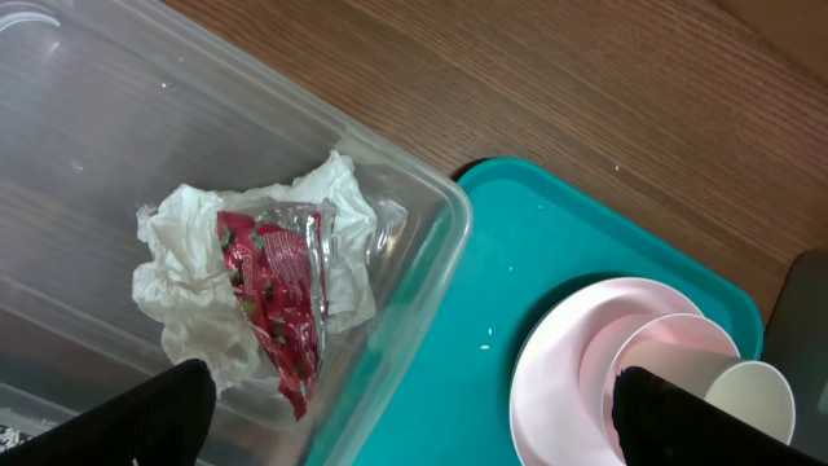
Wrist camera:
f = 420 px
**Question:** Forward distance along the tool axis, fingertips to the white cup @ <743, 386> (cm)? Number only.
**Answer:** 11.9

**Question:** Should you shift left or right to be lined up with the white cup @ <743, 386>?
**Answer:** right

